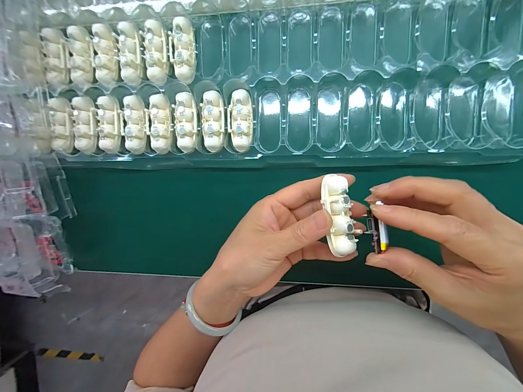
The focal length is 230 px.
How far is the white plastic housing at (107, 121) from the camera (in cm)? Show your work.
Edges: (108, 95), (112, 154)
True span: about 6.7 cm
Span in the image = sqrt((112 - 108)^2 + (154 - 95)^2) = 59 px
Distance = focal length * true span / span in the image = 230 * 6.7 / 59 = 26.1 cm
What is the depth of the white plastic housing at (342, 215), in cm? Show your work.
Edges: (325, 174), (350, 254)
True span: about 6.5 cm
Span in the image = sqrt((350 - 325)^2 + (254 - 174)^2) = 84 px
Distance = focal length * true span / span in the image = 230 * 6.5 / 84 = 17.8 cm
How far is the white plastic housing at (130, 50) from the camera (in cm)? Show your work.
Edges: (127, 21), (134, 87)
True span: about 7.2 cm
Span in the image = sqrt((134 - 127)^2 + (87 - 21)^2) = 66 px
Distance = focal length * true span / span in the image = 230 * 7.2 / 66 = 25.1 cm
